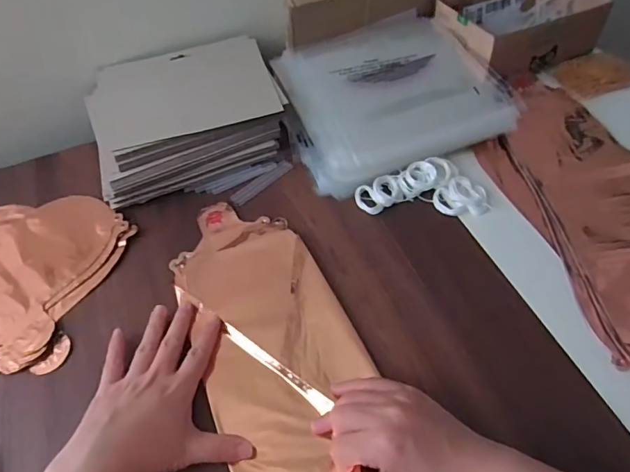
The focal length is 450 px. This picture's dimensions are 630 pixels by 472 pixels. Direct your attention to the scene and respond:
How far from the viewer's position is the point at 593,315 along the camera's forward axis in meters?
0.39

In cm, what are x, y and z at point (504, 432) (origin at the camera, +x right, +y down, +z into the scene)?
(14.8, 15.3, 34.3)

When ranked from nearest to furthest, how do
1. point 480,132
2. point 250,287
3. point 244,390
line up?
point 244,390, point 250,287, point 480,132

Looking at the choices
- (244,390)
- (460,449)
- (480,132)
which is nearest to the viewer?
(460,449)

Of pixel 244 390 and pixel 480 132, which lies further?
pixel 480 132

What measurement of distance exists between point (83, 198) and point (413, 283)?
38.2cm

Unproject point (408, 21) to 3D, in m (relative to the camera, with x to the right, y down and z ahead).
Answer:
(0.129, -0.293, 0.610)

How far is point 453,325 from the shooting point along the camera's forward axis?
0.39m

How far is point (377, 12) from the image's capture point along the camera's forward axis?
585 millimetres

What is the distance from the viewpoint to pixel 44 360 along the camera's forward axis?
0.40 metres

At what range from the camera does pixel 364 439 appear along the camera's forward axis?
0.962ft

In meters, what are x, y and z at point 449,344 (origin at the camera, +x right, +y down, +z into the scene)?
(0.116, 0.094, 0.383)

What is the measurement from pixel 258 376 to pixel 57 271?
241mm

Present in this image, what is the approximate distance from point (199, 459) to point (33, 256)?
289 millimetres

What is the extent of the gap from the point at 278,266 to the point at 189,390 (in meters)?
0.14

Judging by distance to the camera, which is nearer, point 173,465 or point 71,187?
point 173,465

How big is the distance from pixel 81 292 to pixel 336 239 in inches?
10.09

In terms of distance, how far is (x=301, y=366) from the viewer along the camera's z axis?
0.38m

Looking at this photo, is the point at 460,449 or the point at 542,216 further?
the point at 542,216

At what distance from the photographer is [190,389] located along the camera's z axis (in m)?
0.36

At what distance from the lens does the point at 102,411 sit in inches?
12.89

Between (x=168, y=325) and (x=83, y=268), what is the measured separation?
0.13 m

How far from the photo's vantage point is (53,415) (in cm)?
37.1
